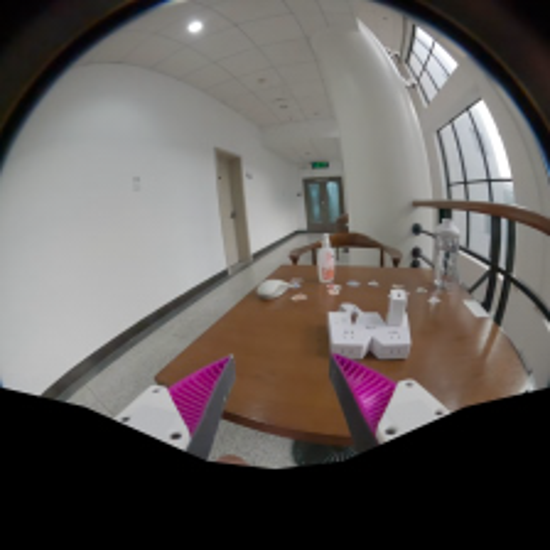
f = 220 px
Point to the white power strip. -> column 364, row 330
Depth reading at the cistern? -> I'd need a view that shows the cistern, and this one doesn't.
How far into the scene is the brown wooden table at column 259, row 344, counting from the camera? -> About 0.38 metres from the camera.
